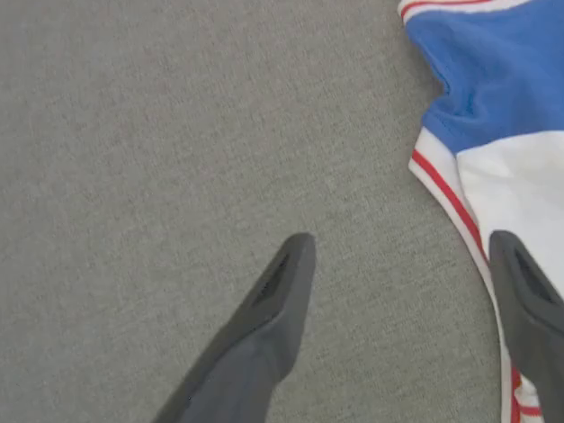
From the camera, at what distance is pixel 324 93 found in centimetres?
23.9

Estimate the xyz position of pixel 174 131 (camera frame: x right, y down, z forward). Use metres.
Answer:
(-0.059, -0.045, 0.267)

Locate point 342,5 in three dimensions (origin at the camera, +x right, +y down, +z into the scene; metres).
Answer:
(0.034, -0.117, 0.248)

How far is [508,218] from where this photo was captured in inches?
7.28

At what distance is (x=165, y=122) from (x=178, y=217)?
57 millimetres

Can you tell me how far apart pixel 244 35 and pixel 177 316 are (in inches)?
6.33

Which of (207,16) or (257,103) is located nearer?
(257,103)

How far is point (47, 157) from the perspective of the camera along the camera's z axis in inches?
11.66

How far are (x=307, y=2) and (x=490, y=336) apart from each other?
0.208m

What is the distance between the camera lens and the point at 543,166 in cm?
18.0

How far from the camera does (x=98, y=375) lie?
0.823 ft

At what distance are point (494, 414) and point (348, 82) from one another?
18.2 cm

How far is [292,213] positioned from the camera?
23.1 centimetres

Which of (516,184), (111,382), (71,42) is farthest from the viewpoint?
(71,42)

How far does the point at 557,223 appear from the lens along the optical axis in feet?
0.584

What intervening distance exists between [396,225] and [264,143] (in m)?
0.085

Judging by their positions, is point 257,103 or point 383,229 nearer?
point 383,229

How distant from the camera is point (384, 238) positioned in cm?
21.2

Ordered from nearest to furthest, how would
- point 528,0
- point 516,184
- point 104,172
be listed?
point 516,184
point 528,0
point 104,172

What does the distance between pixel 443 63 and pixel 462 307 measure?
0.383ft

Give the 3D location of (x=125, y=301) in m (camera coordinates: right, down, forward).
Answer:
(-0.081, 0.048, 0.254)

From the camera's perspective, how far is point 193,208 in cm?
25.1

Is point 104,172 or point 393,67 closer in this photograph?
point 393,67
